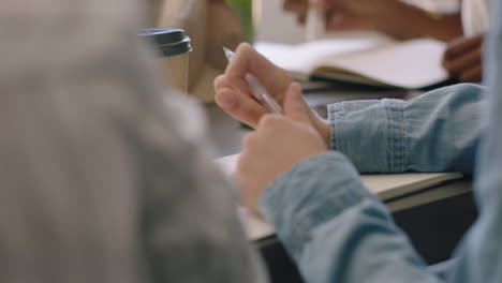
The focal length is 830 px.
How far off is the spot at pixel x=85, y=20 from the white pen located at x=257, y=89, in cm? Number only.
52.3

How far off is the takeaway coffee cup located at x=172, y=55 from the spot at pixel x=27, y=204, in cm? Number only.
51.2

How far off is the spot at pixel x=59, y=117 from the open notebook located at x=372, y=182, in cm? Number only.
51.6

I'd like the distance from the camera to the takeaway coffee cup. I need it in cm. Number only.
102.9

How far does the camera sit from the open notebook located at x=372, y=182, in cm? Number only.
98.2

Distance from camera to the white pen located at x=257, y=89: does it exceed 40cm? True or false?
True.

